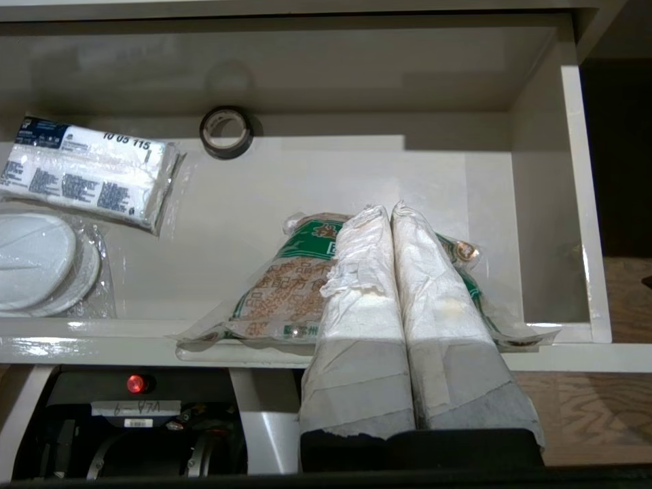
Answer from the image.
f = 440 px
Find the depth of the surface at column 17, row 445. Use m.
0.613
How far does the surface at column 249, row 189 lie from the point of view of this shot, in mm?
532
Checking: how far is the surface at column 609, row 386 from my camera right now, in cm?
80.5
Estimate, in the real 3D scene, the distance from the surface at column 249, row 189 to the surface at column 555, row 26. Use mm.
356
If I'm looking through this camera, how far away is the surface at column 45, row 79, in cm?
48.6
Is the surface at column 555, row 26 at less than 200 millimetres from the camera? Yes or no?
no
